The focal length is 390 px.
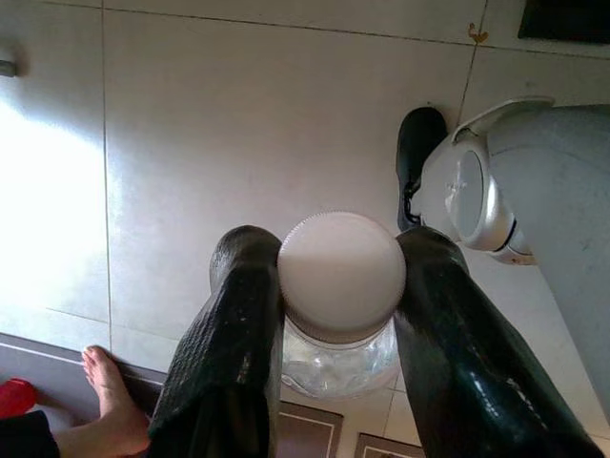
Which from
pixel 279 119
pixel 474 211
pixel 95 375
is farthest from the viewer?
pixel 95 375

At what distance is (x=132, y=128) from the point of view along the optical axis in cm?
67.4

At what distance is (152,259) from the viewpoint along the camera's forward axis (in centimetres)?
74.2

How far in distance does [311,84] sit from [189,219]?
0.32 meters

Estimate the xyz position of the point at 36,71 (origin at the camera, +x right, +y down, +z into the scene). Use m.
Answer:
(-0.471, -0.273, 0.672)

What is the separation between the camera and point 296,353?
9.9cm

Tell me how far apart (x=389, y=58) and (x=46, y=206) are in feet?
2.25

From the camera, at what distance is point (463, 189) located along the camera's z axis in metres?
0.26

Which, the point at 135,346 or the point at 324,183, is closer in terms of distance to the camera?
the point at 324,183

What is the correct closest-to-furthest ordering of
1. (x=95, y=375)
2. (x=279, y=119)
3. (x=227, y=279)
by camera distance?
(x=227, y=279)
(x=279, y=119)
(x=95, y=375)

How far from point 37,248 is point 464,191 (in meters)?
0.84

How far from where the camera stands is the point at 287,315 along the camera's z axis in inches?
3.26

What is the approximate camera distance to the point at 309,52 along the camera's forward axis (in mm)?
587

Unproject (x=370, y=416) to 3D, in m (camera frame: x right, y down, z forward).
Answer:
(0.121, 0.367, 0.759)

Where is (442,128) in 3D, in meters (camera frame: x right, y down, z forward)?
(0.202, -0.151, 0.584)

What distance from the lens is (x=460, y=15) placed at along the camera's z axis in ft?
1.78

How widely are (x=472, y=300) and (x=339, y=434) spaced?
2.705 ft

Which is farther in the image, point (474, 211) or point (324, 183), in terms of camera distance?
point (324, 183)

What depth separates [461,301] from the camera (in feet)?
0.22

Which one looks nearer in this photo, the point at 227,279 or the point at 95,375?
the point at 227,279

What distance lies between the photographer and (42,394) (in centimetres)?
89.1

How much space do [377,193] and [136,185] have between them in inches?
16.95

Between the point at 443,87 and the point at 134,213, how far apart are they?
1.876ft
